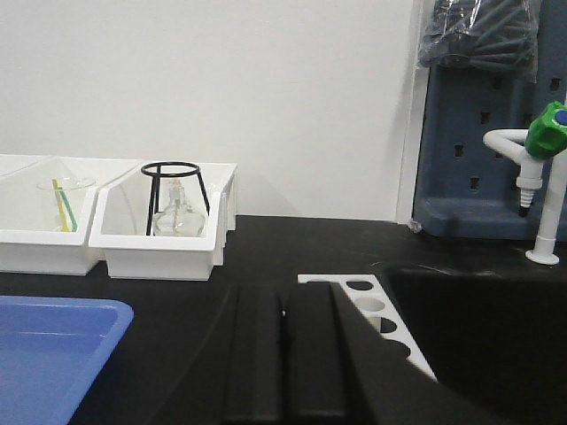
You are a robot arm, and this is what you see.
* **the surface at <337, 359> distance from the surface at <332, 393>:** 0.4 inches
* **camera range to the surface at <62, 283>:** 21.8 inches
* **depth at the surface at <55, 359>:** 16.1 inches
